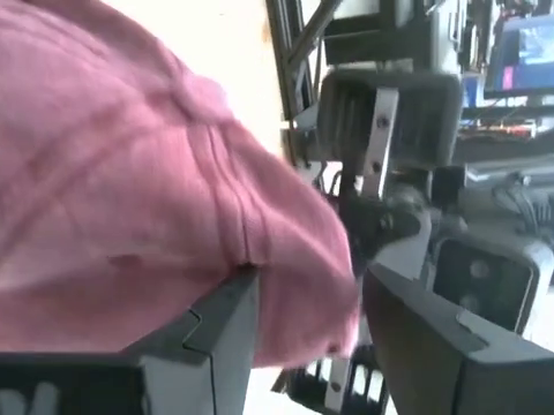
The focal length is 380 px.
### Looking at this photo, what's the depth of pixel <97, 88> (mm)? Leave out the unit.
106

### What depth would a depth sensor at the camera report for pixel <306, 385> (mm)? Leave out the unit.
205

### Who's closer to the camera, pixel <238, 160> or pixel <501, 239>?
pixel <238, 160>

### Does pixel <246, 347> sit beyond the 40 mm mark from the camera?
Yes

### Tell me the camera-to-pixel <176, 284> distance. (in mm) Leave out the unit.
110

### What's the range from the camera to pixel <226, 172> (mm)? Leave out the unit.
107

